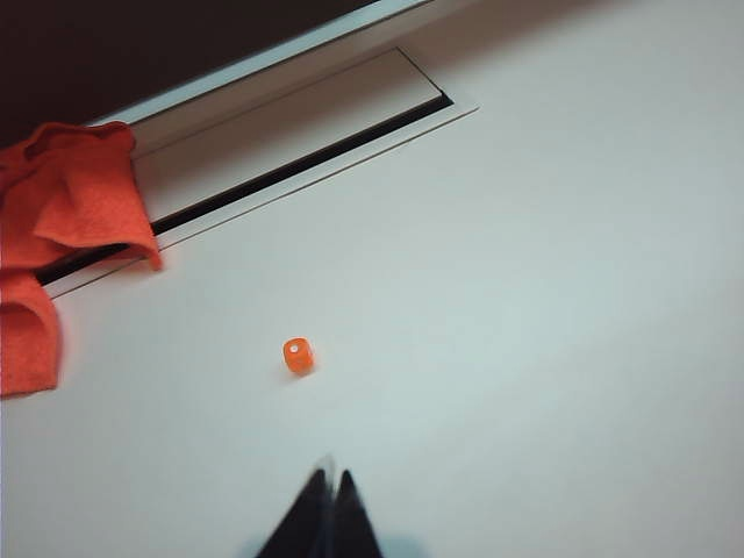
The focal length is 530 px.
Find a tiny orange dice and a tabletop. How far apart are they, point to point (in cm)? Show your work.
Tiny orange dice: pixel (299, 355), depth ≈ 25.1 cm
Tabletop: pixel (292, 169), depth ≈ 35.2 cm
Offset across the image ≈ 11.2 cm
Depth offset = 35.2 - 25.1 = 10.1 cm
Straight-line distance = √(offset across the image² + depth offset²) = √(11.2² + 10.1²) = 15.1 cm
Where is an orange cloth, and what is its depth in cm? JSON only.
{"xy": [70, 209], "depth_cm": 33.1}
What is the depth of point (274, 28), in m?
0.407
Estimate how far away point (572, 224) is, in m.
0.281
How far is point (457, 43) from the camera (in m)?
0.404
